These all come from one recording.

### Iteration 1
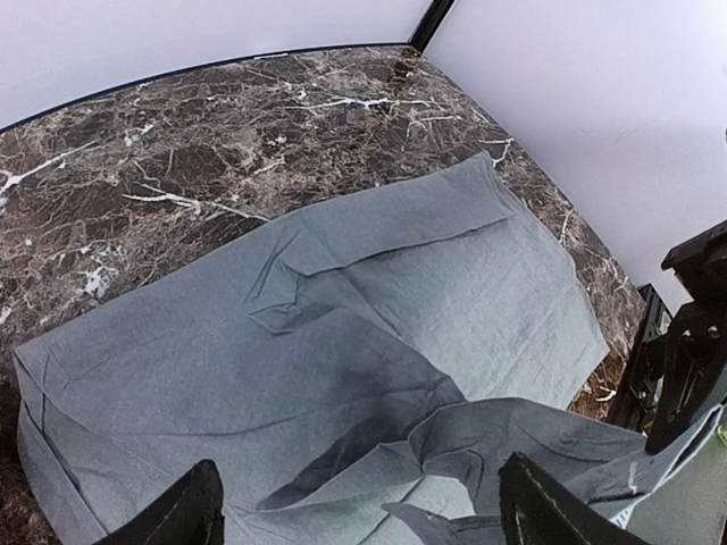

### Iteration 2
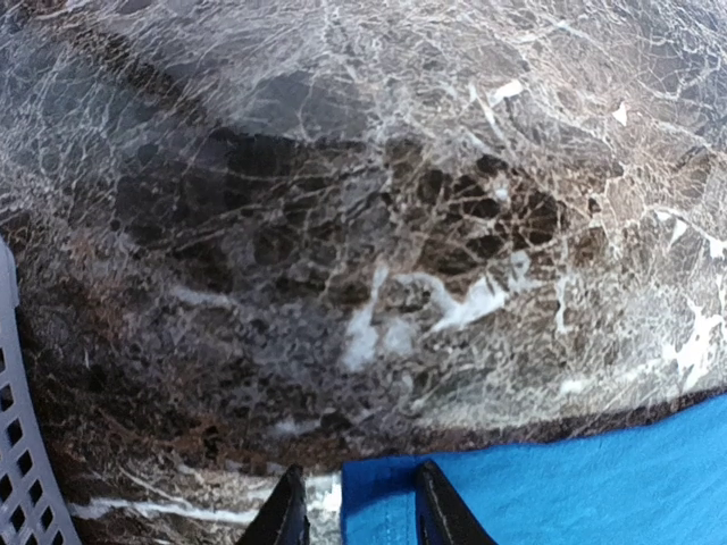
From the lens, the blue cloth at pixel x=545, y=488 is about 9.7 cm away.
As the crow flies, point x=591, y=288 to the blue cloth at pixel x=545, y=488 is 6.2 cm.
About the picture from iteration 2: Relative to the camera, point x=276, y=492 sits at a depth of 7.6 cm.
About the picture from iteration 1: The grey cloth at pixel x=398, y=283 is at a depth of 38.8 cm.
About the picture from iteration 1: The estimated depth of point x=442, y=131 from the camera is 57.9 cm.
